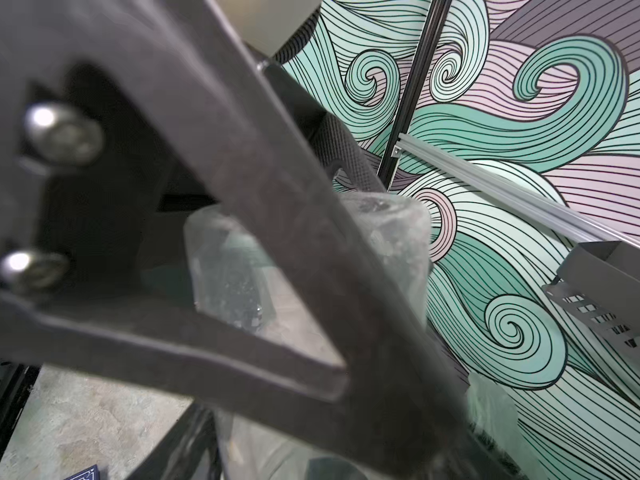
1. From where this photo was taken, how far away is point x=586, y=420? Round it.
40 centimeters
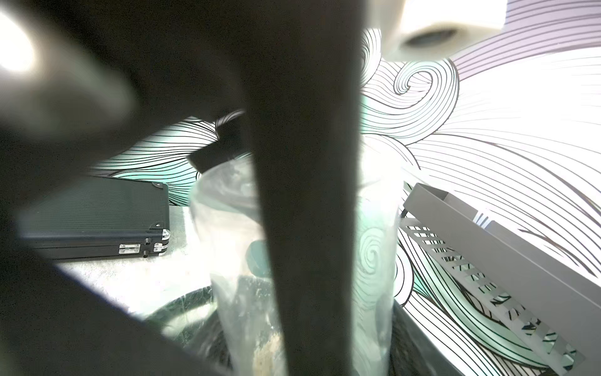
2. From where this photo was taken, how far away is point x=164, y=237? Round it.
45 centimeters
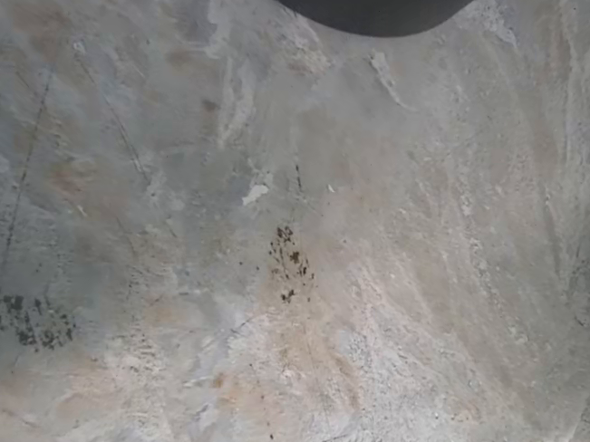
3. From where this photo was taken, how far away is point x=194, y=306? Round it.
23 centimeters
